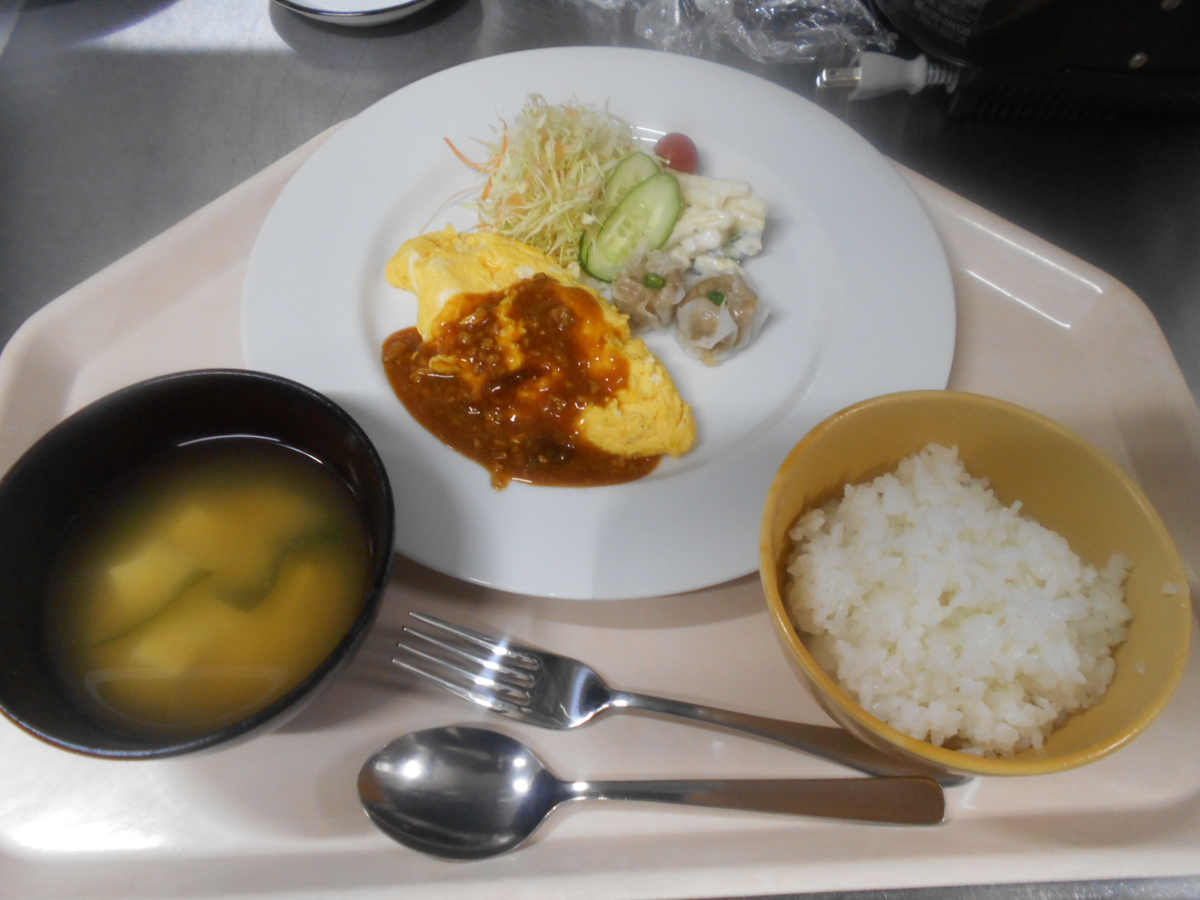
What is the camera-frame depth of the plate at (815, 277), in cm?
36.5
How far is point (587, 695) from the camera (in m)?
0.270
